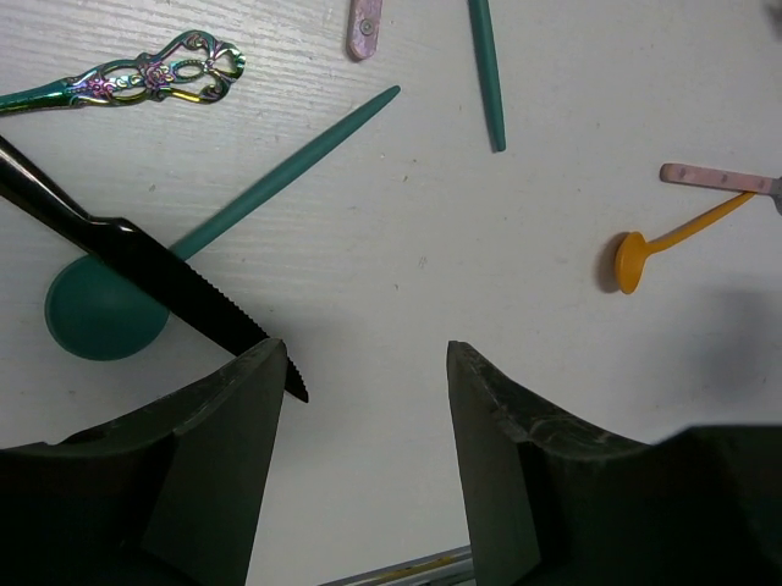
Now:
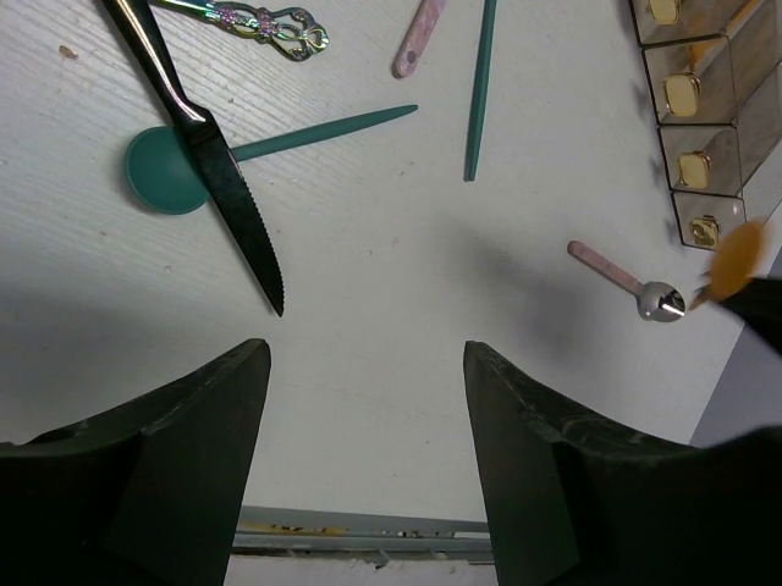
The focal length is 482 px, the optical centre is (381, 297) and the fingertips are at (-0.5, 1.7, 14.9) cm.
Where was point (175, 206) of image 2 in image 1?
[131, 341]
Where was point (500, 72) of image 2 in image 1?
out of view
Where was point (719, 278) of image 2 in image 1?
out of view
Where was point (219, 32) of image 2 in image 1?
[99, 111]
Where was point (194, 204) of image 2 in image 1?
[156, 327]
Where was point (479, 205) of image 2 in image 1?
[523, 173]
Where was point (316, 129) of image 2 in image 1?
[274, 176]
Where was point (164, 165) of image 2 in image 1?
[96, 300]
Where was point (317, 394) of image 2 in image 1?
[382, 455]
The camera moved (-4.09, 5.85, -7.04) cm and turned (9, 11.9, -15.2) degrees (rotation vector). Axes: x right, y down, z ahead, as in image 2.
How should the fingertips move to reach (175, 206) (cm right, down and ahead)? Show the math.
In image 1: (131, 341)
Lens distortion: small
With the camera's turn undone = (131, 341) rotated by (-9, -11.9, 15.2) degrees = (-33, 337)
Parallax in x = -33 − 175 = -208 px
Pixels from centre = -33 − 381 = -414 px
Depth = (focal length × move right − pixels from centre × move ahead) ÷ parallax = (482 × (-4.09) − (-414) × (-7.04)) ÷ (-208) = (-1971.38 − 2914.56) ÷ (-208) = -4885.94 ÷ (-208) = 23.5 cm
Right of the camera ≈ -10.2 cm
Down from the camera ≈ -4.5 cm
Offset = (right, down, depth) − fingertips = (-10.2, -4.5, 23.5) − (-0.5, 1.7, 14.9) = (-9.7, -6.2, 8.6) cm
Would the fingertips close on that exact spot? no
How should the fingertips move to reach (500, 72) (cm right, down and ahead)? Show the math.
In image 1: out of view, so can't triangulate
Depth by eye ≈ 33.5 cm
Right of the camera ≈ 8.3 cm
Down from the camera ≈ -15.8 cm
Offset = (right, down, depth) − fingertips = (8.3, -15.8, 33.5) − (-0.5, 1.7, 14.9) = (8.8, -17.5, 18.6) cm
Would the fingertips close on that exact spot? no
